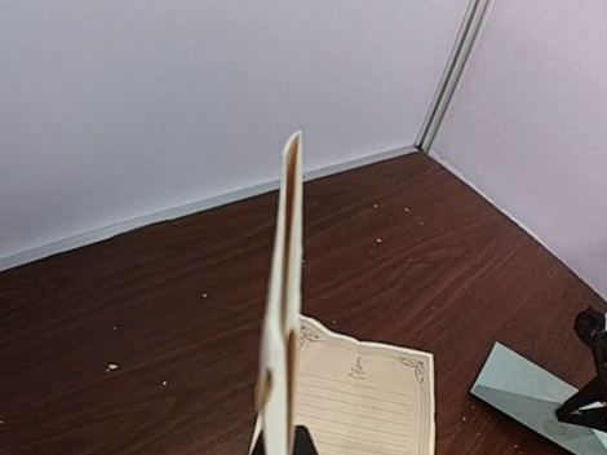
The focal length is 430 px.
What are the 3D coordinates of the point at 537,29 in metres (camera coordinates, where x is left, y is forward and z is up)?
(-0.452, 0.693, 0.373)

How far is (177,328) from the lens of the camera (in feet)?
1.46

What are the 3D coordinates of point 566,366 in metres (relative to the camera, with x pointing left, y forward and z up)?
(-0.380, 0.531, -0.200)

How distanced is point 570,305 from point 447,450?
391 mm

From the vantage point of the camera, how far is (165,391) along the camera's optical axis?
38.8cm

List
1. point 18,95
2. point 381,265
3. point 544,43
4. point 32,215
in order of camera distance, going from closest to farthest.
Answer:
point 18,95 < point 32,215 < point 381,265 < point 544,43

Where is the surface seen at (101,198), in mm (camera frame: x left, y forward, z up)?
(254, 507, 36)

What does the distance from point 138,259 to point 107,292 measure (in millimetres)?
64

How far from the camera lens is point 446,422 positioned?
0.43 m

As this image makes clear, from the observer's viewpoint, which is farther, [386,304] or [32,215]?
[386,304]

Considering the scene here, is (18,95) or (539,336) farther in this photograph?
(539,336)

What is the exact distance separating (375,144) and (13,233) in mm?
660

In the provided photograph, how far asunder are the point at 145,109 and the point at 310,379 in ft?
1.17

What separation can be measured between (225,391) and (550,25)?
0.81 m

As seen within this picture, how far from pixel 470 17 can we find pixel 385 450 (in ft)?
2.59

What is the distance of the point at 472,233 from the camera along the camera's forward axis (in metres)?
0.72

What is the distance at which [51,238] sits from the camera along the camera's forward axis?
486 mm

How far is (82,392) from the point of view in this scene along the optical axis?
35.9cm

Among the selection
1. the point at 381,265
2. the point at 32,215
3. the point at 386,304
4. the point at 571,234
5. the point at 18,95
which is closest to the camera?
the point at 18,95

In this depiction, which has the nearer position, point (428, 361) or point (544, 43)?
point (428, 361)

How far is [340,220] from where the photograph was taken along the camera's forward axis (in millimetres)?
659

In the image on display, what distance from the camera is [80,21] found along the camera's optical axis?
14.14 inches

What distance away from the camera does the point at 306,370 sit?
44.4cm
